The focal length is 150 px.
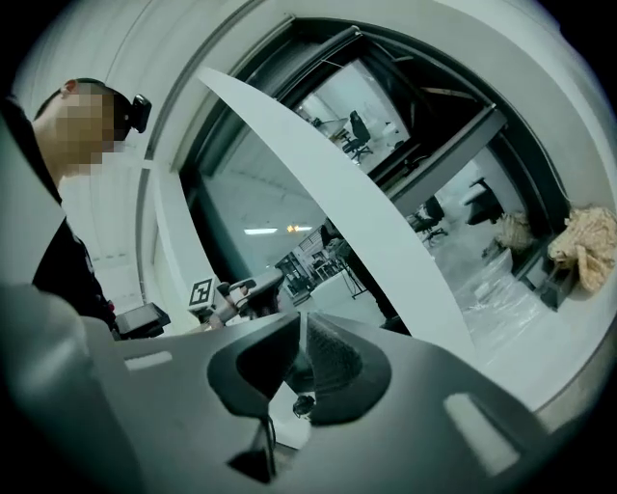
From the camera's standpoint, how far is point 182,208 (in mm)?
799

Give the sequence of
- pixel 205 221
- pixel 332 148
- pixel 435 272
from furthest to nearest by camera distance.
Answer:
pixel 205 221
pixel 332 148
pixel 435 272

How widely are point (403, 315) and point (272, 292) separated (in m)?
0.231

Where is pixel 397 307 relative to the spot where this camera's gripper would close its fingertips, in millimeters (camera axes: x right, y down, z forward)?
(144, 47, 84)

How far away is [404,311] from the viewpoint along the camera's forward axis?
186 mm

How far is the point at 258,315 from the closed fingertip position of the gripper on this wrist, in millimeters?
180

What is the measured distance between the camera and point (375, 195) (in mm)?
194

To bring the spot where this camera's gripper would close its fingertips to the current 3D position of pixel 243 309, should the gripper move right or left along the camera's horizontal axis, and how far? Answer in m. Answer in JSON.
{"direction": "left", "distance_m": 0.110}

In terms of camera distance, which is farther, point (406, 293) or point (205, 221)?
point (205, 221)

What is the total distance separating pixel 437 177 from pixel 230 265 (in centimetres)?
130.0

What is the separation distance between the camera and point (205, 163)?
1.086 metres

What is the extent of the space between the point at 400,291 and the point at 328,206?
6.75 inches

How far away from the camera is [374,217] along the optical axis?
0.198 metres

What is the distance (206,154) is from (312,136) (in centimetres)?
135.7

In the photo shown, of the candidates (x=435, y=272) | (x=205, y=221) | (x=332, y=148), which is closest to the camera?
(x=435, y=272)

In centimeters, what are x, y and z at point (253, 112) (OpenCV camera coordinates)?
(-13.7, -32.3, 27.6)

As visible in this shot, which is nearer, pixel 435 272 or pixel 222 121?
pixel 435 272

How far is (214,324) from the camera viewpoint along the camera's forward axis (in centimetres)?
21.2

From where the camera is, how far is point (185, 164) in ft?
3.216

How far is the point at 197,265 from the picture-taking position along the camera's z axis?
691mm

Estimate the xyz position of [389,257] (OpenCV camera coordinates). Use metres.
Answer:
(0.118, 0.021, 0.193)

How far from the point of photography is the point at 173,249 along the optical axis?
0.633 metres

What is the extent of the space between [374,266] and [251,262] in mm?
973

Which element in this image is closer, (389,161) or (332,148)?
(332,148)

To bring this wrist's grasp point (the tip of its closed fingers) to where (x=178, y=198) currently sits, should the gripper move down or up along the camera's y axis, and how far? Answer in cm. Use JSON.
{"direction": "up", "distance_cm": 37.0}

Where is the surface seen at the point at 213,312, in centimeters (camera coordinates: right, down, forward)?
(-17.1, 12.7, 22.1)

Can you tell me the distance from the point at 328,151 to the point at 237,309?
316 millimetres
